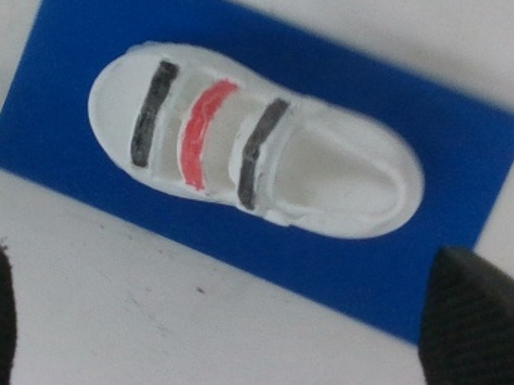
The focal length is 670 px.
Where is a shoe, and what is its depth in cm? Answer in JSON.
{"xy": [247, 146], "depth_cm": 22.4}
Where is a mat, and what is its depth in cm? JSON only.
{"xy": [76, 49], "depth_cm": 26.6}
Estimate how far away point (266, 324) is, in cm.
26.5
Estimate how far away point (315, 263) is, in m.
0.261
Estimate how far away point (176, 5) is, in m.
0.261
